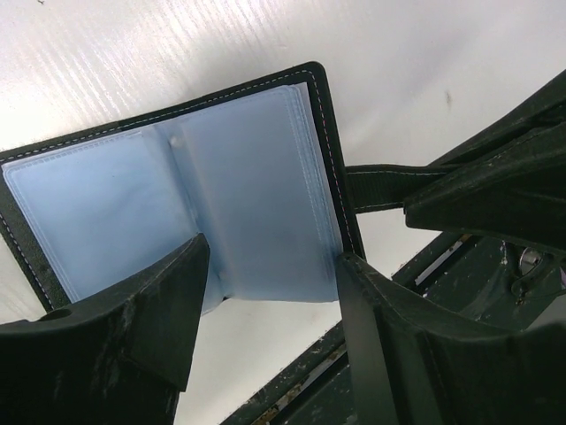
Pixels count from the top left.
The distance between the lens and the point at (49,96) is 6 in.
Ranking the point at (386,59) and the point at (64,34) by depth, the farther comes out as the point at (386,59).
Seen from the camera, the point at (23,281) lies at a depth of 6 in.
Seen from the camera, the point at (457,297) lies at a depth of 11 in.
